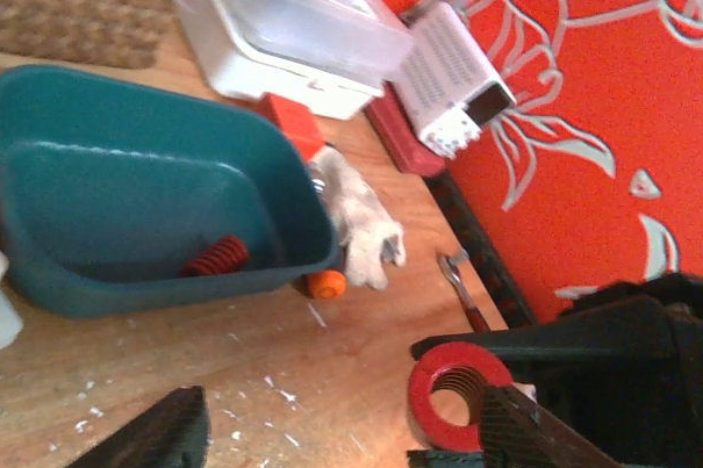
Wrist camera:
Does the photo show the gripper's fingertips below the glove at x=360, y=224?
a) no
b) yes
b) yes
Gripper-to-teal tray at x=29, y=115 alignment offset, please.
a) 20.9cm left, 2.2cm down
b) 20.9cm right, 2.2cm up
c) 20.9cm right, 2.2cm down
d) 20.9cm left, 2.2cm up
d) 20.9cm left, 2.2cm up
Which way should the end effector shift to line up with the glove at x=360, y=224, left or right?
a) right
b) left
a) right
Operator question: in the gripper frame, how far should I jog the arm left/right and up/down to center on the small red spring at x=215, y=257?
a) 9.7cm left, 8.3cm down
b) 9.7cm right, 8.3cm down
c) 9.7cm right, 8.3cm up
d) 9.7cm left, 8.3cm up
a) 9.7cm left, 8.3cm down
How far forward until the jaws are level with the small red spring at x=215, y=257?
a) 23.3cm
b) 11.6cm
a) 23.3cm
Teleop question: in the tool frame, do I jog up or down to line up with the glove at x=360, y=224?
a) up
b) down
b) down
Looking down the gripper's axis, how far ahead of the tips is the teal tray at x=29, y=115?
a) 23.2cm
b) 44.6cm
a) 23.2cm
